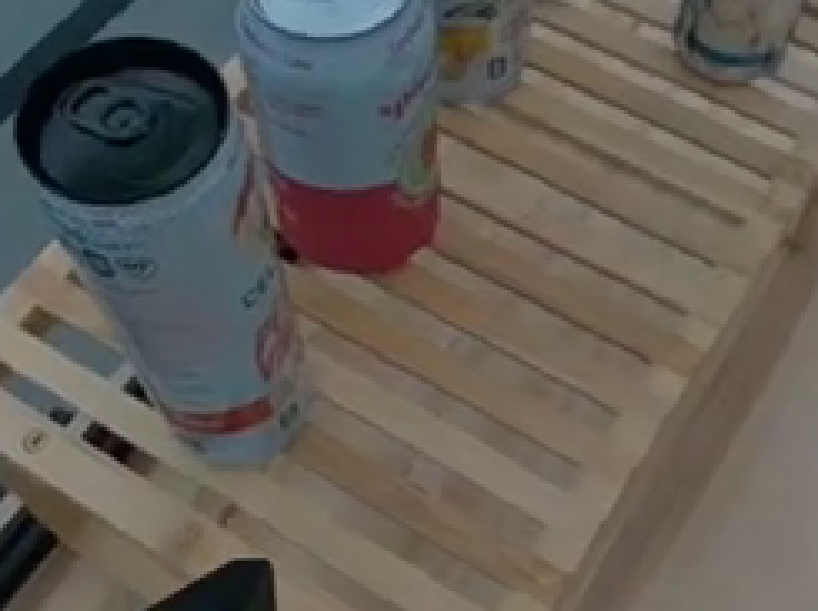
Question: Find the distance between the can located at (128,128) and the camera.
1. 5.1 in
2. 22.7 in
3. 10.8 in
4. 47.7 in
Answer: 3

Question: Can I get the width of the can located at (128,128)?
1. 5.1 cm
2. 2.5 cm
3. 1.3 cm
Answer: 1

